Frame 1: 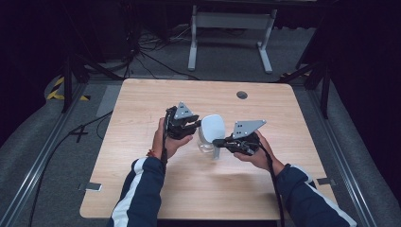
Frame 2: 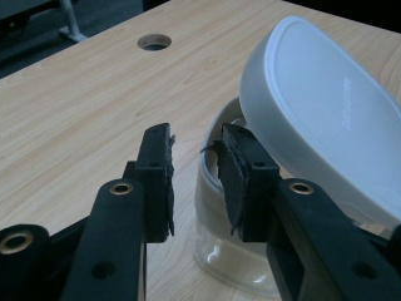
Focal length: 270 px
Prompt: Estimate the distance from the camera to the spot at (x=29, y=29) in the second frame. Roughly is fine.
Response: 1636 mm

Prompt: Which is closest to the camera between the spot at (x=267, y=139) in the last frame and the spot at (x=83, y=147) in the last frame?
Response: the spot at (x=267, y=139) in the last frame

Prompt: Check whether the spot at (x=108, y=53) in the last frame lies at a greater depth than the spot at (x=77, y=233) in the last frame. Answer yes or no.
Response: yes

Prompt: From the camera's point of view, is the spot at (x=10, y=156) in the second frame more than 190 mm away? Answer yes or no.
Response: yes

